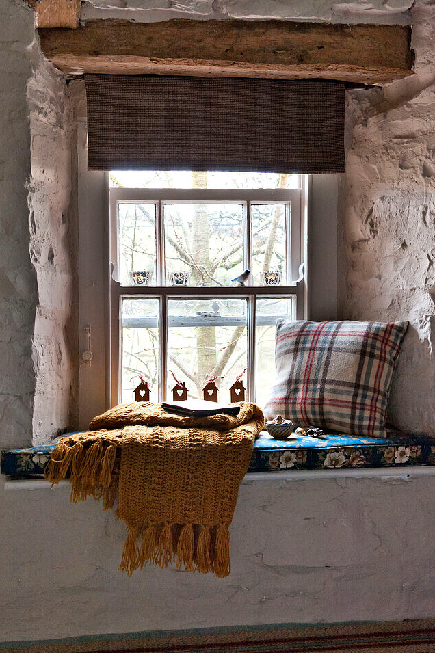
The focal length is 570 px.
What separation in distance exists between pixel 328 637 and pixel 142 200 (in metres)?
1.97

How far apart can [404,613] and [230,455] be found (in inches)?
37.4

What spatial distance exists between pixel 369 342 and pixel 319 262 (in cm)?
52

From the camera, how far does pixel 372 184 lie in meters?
2.53

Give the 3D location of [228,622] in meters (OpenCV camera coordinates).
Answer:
(0.04, 1.11, 2.14)

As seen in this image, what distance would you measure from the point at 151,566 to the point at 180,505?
299 mm

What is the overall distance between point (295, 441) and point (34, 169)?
1427mm

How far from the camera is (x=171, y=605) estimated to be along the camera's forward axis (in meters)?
2.12

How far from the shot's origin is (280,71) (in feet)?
7.51

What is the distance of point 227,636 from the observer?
213 cm

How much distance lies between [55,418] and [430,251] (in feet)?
5.42

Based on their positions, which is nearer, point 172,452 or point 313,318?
point 172,452

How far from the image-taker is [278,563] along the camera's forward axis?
84.3 inches

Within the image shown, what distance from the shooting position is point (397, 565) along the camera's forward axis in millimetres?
2174

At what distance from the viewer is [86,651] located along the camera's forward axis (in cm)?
206

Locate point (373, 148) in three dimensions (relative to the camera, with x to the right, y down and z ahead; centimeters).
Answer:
(69, -79, 250)

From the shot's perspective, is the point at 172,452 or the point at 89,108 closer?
the point at 172,452

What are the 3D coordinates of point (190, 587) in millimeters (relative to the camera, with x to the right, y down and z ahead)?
(-100, 969, 2125)

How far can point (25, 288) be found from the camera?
6.97 ft

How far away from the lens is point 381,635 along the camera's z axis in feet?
6.96
